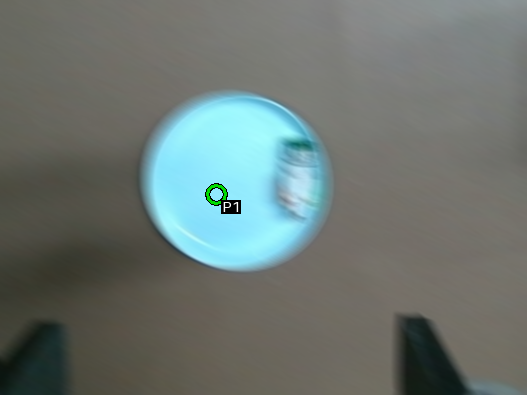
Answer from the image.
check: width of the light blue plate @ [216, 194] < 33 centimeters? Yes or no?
yes
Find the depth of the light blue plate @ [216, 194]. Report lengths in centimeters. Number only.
59
